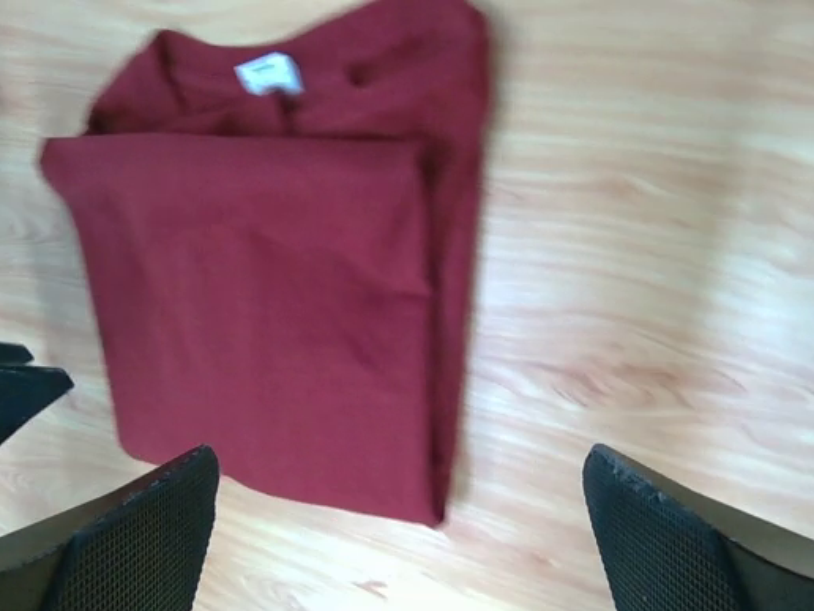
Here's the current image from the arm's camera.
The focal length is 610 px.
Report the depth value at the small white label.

29.7 cm

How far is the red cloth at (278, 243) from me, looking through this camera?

30.3 cm

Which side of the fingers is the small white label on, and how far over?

left: 6.5 cm

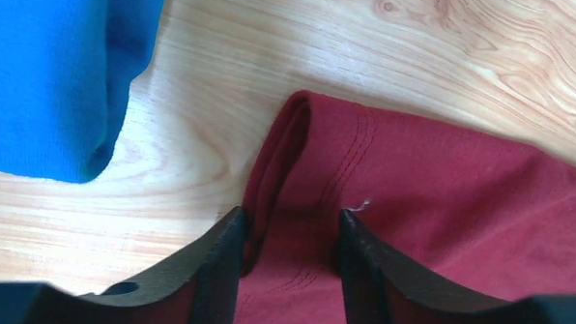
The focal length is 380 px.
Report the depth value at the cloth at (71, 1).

6.1 cm

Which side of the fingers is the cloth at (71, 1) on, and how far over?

left: 3.5 cm

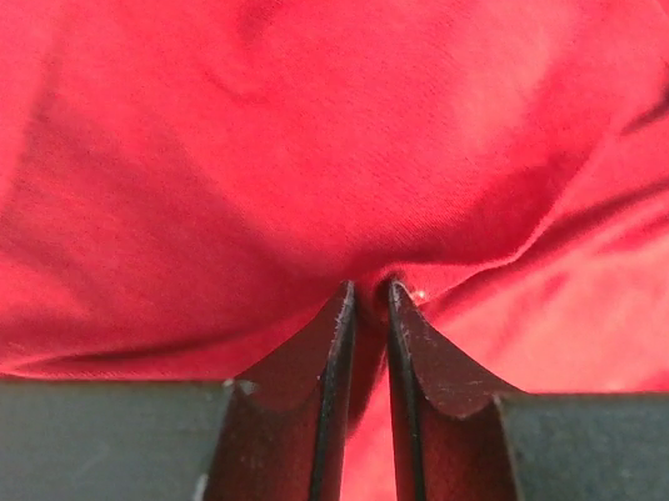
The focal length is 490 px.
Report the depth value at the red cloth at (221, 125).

12.7 cm

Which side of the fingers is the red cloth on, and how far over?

left: 3.8 cm

